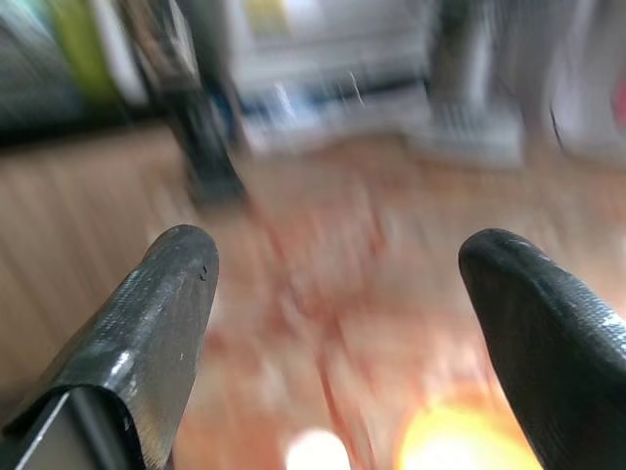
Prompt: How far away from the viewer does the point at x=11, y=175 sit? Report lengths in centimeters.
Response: 90.7 cm

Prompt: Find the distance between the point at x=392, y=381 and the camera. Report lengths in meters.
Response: 0.361 m

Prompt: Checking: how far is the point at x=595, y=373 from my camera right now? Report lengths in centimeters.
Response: 5.9 cm

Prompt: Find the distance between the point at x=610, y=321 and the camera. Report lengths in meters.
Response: 0.063 m

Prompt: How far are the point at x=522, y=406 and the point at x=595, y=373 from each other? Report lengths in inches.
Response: 0.9 in

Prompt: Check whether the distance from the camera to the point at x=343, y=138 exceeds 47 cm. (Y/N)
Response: Y

